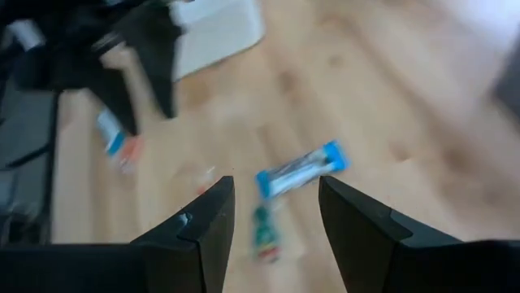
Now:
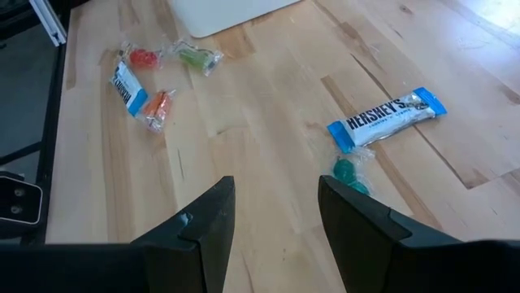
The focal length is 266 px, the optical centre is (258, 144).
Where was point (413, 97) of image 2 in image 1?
[321, 152]
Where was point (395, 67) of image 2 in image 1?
[317, 120]
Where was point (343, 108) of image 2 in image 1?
[270, 158]
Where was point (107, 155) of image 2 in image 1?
[93, 191]
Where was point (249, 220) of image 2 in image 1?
hidden
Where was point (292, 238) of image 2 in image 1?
hidden
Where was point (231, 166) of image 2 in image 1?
[182, 206]
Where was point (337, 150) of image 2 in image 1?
[260, 197]
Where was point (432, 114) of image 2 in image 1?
[333, 169]
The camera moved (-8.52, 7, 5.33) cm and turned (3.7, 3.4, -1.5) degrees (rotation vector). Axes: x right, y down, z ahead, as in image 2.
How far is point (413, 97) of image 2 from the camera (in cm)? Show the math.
In image 1: (321, 152)
Lens distortion: small
Corrected for the turn = (321, 152) rotated by (-3.7, -3.4, 1.5) degrees = (304, 170)
Disparity in x = 304 − 413 = -109 px
Pixels from centre = 304 − 258 = 46 px
Depth = (focal length × move right − pixels from centre × move ahead) ÷ disparity = (266 × (-8.52) − 46 × 5.33) ÷ (-109) = (-2266.32 − 245.18) ÷ (-109) = -2511.5 ÷ (-109) = 23.0 cm
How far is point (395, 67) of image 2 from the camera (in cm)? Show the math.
In image 1: (317, 120)
Lens distortion: small
Corrected for the turn = (317, 120) rotated by (-3.7, -3.4, 1.5) degrees = (301, 139)
Disparity in x = 301 − 395 = -94 px
Pixels from centre = 301 − 258 = 43 px
Depth = (focal length × move right − pixels from centre × move ahead) ÷ disparity = (266 × (-8.52) − 43 × 5.33) ÷ (-94) = (-2266.32 − 229.19) ÷ (-94) = -2495.51 ÷ (-94) = 26.5 cm
